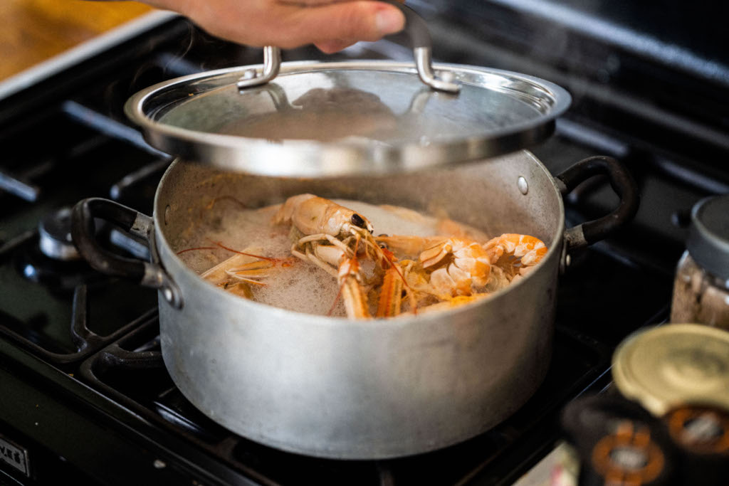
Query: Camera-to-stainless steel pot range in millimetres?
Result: 646
